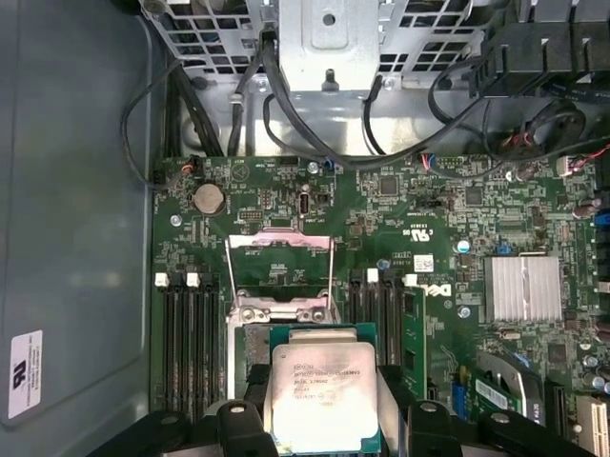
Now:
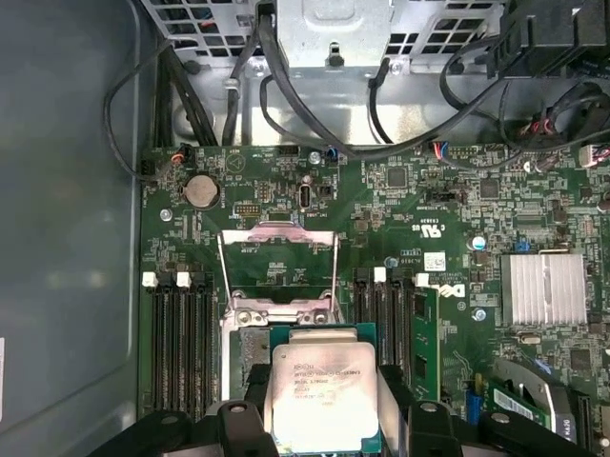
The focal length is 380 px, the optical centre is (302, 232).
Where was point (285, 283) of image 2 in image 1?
[286, 283]
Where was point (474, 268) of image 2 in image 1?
[459, 270]
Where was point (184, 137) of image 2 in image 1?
[192, 148]
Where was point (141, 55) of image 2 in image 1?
[153, 73]
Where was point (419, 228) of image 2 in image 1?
[409, 232]
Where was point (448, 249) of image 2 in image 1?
[436, 252]
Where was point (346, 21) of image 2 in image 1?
[341, 50]
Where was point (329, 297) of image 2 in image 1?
[326, 296]
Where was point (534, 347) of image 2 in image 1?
[514, 342]
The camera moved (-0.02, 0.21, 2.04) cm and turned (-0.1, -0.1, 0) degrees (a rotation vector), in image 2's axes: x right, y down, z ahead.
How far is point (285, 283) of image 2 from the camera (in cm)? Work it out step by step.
Same point in image 1: (286, 283)
Lens distortion: small
Without the rotation = (286, 283) rotated by (0.1, 0.1, 0) degrees = (287, 282)
Parallax in x = 287 - 285 = 2 px, too small to triangulate
Depth ≈ 23.5 cm
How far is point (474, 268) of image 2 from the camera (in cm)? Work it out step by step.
Same point in image 1: (459, 270)
Lens distortion: small
Without the rotation = (459, 270) rotated by (0.1, 0.1, 0) degrees = (460, 269)
Parallax in x = 460 - 474 = -14 px
Pixels from centre = 460 - 302 = 158 px
Depth = (focal length × move right - pixels from centre × move ahead) / parallax = (380 × (-0.02) - 158 × 2.04) / (-14) = (-7.6 - 322.32) / (-14) = -329.92 / (-14) = 23.6 cm
